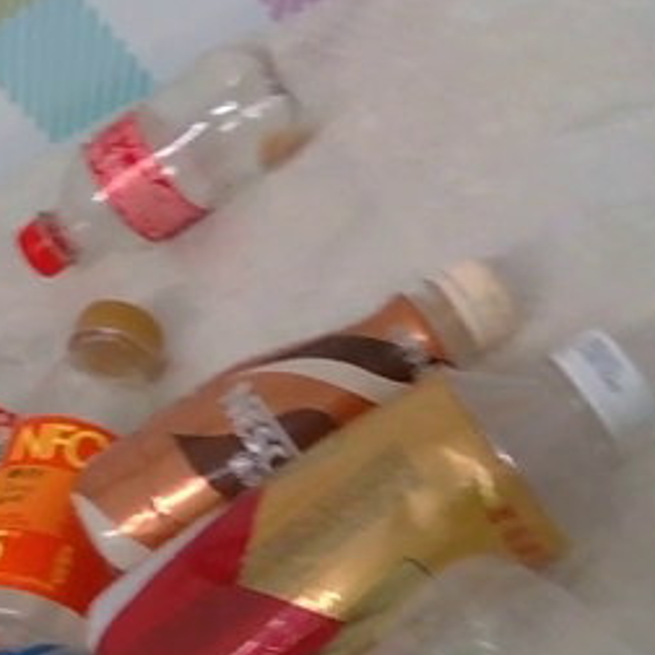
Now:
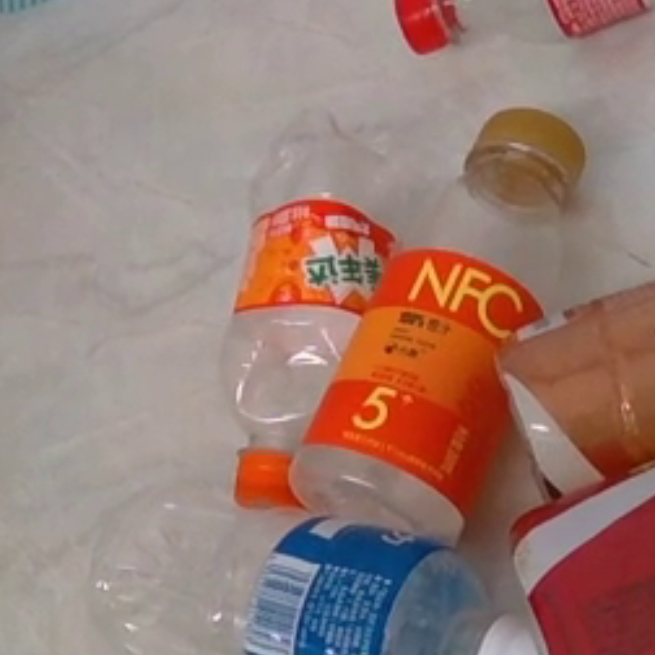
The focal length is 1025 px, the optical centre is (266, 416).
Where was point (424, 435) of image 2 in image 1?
[33, 558]
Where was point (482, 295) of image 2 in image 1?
[68, 441]
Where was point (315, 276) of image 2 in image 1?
out of view
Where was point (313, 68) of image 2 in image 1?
out of view
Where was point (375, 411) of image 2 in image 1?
out of view
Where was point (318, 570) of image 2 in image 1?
out of view
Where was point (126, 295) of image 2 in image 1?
out of view
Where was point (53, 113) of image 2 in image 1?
out of view
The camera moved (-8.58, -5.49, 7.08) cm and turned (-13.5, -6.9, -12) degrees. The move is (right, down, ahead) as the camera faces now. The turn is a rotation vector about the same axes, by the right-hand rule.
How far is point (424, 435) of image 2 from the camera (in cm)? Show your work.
Same point in image 1: (33, 558)
Lens distortion: small
With the camera's turn undone = (33, 558) rotated by (13.5, 6.9, 12) degrees = (161, 279)
Shift in x = 161 - 424 = -263 px
Pixels from centre = 161 - 266 = -105 px
Depth = (focal length · move right - pixels from centre · move ahead) / shift = (1025 · (-8.58) - (-105) · 7.08) / (-263) = (-8794.5 - (-743.4)) / (-263) = -8051.1 / (-263) = 30.6 cm
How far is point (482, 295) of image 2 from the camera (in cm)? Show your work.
Same point in image 1: (68, 441)
Lens distortion: small
With the camera's turn undone = (68, 441) rotated by (13.5, 6.9, 12) degrees = (215, 170)
Shift in x = 215 - 482 = -267 px
Pixels from centre = 215 - 266 = -51 px
Depth = (focal length · move right - pixels from centre · move ahead) / shift = (1025 · (-8.58) - (-51) · 7.08) / (-267) = (-8794.5 - (-361.08)) / (-267) = -8433.42 / (-267) = 31.6 cm
